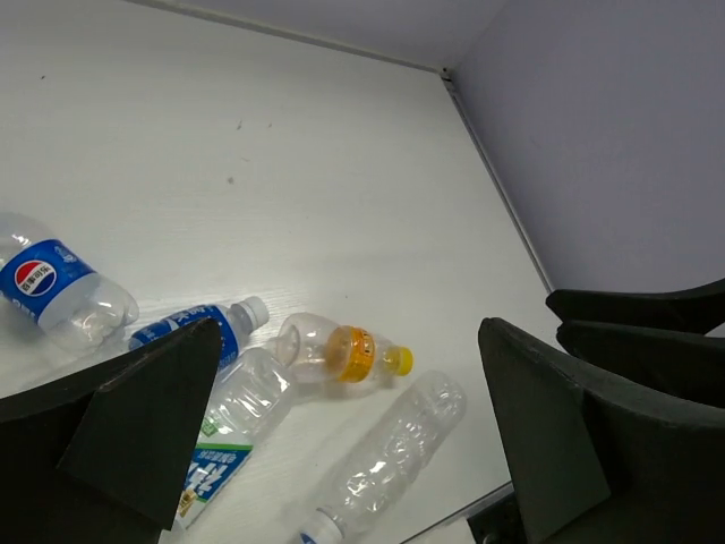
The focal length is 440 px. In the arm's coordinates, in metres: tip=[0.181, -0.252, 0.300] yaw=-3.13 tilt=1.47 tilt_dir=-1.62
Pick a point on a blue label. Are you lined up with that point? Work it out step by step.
Blue label: at (41, 271)
Going straight down, the gripper lands at: (188, 463)
Gap right in the picture: about -0.137 m
Gap up in the picture: about 0.112 m
Picture right, in the arm's axes = (cos(yaw), sin(yaw)) = (cos(-3.13), sin(-3.13)) = (-1.000, -0.012)
Picture up, in the arm's axes = (-sin(yaw), cos(yaw)) = (0.012, -1.000)
Move = gap right * picture right + gap up * picture up = -0.137 * (-1.000, -0.012) + 0.112 * (0.012, -1.000) = (0.138, -0.110) m
Goal = tip + move = (0.181, -0.252) + (0.138, -0.110) = (0.319, -0.362) m
Distance to move = sqrt(0.138^2 + (-0.110)^2) = 0.176 m
Lined up (within 0.02 m)? 0.176 >= 0.02, so no
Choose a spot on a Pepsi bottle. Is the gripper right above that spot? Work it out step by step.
Pepsi bottle: at (84, 311)
Going straight down, the gripper lands at: (188, 463)
Gap right in the picture: about -0.103 m
Gap up in the picture: about 0.092 m
Picture right, in the arm's axes = (cos(yaw), sin(yaw)) = (cos(-3.13), sin(-3.13)) = (-1.000, -0.012)
Picture up, in the arm's axes = (-sin(yaw), cos(yaw)) = (0.012, -1.000)
Move = gap right * picture right + gap up * picture up = -0.103 * (-1.000, -0.012) + 0.092 * (0.012, -1.000) = (0.104, -0.091) m
Goal = tip + move = (0.181, -0.252) + (0.104, -0.091) = (0.285, -0.343) m
Distance to move = sqrt(0.104^2 + (-0.091)^2) = 0.138 m
Lined up (within 0.02 m)? 0.138 >= 0.02, so no
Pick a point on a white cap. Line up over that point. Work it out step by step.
White cap: at (315, 524)
Going straight down, the gripper lands at: (188, 463)
Gap right in the picture: about 0.102 m
Gap up in the picture: about -0.044 m
Picture right, in the arm's axes = (cos(yaw), sin(yaw)) = (cos(-3.13), sin(-3.13)) = (-1.000, -0.012)
Picture up, in the arm's axes = (-sin(yaw), cos(yaw)) = (0.012, -1.000)
Move = gap right * picture right + gap up * picture up = 0.102 * (-1.000, -0.012) + (-0.044) * (0.012, -1.000) = (-0.103, 0.043) m
Goal = tip + move = (0.181, -0.252) + (-0.103, 0.043) = (0.078, -0.209) m
Distance to move = sqrt((-0.103)^2 + 0.043^2) = 0.112 m
Lined up to begin with (within 0.02 m)? 0.112 >= 0.02, so no
